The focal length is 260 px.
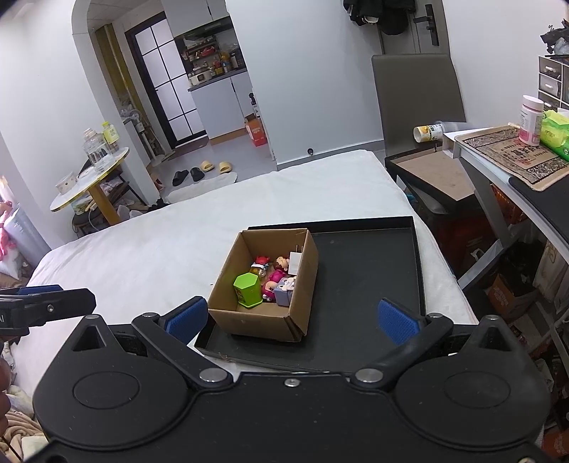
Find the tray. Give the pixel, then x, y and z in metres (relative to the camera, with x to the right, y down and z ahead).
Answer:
(373, 270), at (0.168, 0.072, 0.524)

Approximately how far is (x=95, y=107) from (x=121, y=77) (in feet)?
5.857

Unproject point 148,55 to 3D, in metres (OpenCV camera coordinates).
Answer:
(-1.902, -2.391, 2.554)

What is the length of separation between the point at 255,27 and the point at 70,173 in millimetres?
1419

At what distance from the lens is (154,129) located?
3122 mm

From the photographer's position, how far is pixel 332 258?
0.578 meters

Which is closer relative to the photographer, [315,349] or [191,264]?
[315,349]

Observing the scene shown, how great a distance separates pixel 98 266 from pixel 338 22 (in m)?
1.889

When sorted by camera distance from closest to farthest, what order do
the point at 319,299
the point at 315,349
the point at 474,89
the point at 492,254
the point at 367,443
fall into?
the point at 367,443 < the point at 315,349 < the point at 319,299 < the point at 492,254 < the point at 474,89

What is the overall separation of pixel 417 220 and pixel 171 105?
3565mm

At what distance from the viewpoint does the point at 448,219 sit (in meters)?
0.636

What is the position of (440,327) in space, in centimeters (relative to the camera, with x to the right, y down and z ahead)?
(5.1, 3.1, 7.7)

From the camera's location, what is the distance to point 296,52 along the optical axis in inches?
56.76

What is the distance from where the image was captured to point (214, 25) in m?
2.180

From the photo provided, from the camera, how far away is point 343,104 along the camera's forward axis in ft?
5.528

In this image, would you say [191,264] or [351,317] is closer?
[351,317]

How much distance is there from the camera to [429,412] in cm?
4.0

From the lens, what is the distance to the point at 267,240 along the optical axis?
560 millimetres
